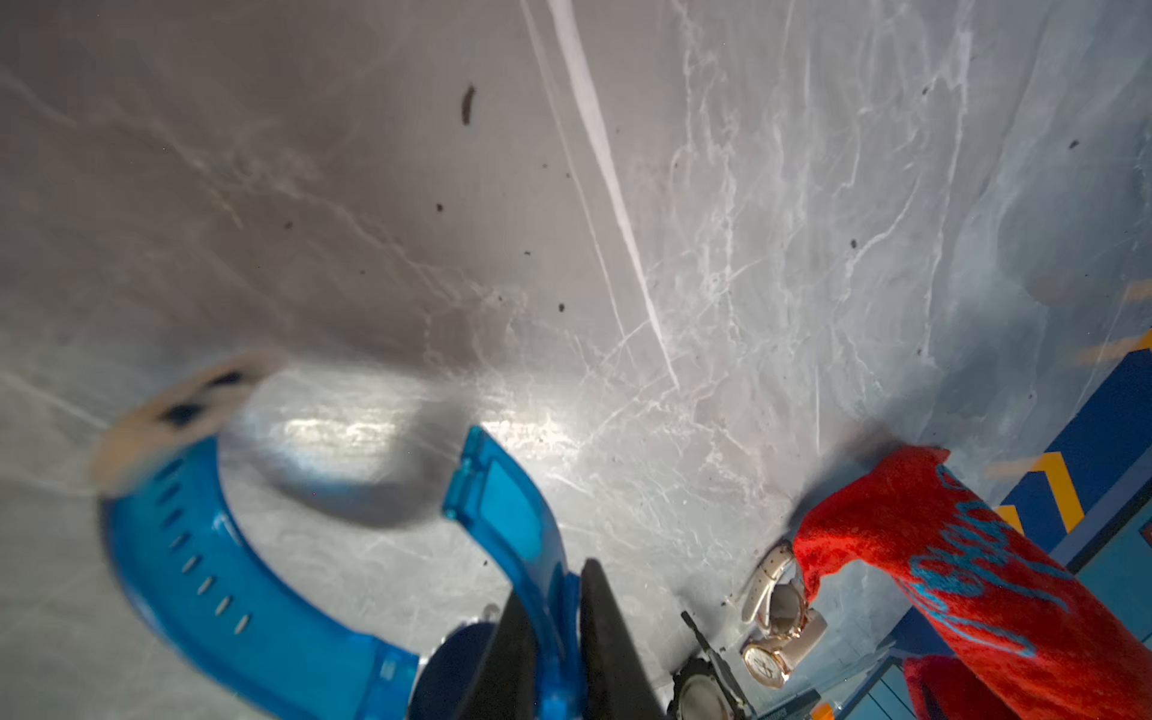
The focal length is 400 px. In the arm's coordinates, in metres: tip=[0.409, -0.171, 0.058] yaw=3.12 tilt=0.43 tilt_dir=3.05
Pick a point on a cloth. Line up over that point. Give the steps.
Cloth: at (1026, 626)
Where the gripper would land: (509, 463)
Gap right in the picture ~ 0.213 m
Gap up in the picture ~ -0.103 m
Picture right, in the arm's axes = (cos(yaw), sin(yaw)) = (cos(3.12), sin(3.12)) = (-1.000, 0.022)
Picture up, in the arm's axes = (-sin(yaw), cos(yaw)) = (-0.022, -1.000)
Move = gap right * picture right + gap up * picture up = 0.213 * (-1.000, 0.022) + (-0.103) * (-0.022, -1.000) = (-0.211, 0.108) m
Target = tip + move = (0.409, -0.171) + (-0.211, 0.108) = (0.198, -0.063) m
Distance to move = sqrt((-0.211)**2 + 0.108**2) = 0.237 m
Lined up before the move (within 0.02 m)? 0.237 >= 0.02, so no
